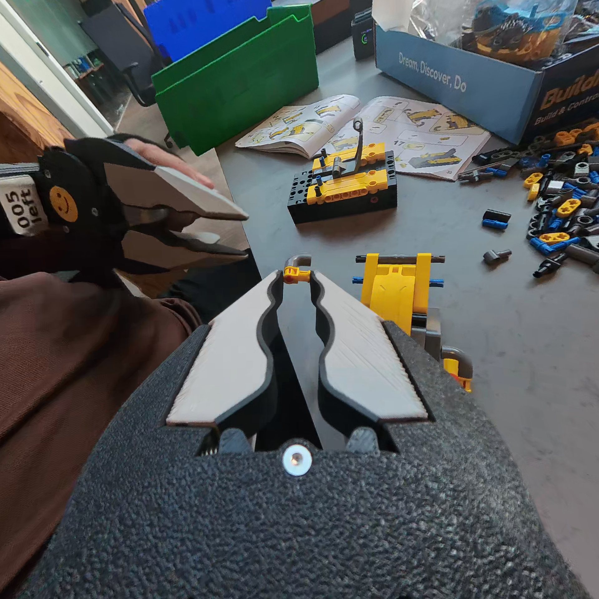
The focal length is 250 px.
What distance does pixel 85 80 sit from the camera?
4.509m

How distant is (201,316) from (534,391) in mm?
359

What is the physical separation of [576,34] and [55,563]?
516 mm

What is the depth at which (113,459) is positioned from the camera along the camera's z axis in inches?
2.17

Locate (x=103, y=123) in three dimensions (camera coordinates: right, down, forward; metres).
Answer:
(-3.052, -2.742, 3.906)

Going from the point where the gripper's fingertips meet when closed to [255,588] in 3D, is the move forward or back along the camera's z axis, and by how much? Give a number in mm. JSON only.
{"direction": "back", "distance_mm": 116}

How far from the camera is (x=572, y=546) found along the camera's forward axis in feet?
0.339

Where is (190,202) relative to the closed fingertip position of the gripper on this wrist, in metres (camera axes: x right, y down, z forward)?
(-0.069, -0.048, 0.008)

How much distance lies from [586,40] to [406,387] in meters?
0.451

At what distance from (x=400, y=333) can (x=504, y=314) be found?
0.116 m

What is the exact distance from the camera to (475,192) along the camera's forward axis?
0.220m

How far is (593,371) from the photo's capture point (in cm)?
13.1

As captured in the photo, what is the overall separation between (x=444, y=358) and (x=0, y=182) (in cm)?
29.6

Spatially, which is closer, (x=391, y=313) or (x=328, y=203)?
(x=391, y=313)

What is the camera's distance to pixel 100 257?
0.677 ft

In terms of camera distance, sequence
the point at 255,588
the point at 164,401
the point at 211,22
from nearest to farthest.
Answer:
the point at 255,588
the point at 164,401
the point at 211,22

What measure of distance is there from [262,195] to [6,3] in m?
5.556

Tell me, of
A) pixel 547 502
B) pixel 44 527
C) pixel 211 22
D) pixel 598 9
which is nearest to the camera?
pixel 547 502

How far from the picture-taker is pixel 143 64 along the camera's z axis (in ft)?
7.974

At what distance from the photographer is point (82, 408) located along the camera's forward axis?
0.634 ft

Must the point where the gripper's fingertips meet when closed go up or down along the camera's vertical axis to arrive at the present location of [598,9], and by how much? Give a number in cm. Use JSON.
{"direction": "up", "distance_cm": 28.7}

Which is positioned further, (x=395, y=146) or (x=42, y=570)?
(x=395, y=146)

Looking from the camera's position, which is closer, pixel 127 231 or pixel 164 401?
pixel 164 401

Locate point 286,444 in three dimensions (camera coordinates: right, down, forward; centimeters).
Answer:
(-0.8, 8.5, 14.8)

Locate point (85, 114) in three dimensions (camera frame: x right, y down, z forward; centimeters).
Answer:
(-314.2, -270.8, 368.1)

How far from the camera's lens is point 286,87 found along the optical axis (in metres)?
0.447

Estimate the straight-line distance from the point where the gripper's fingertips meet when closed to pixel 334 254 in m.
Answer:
0.091
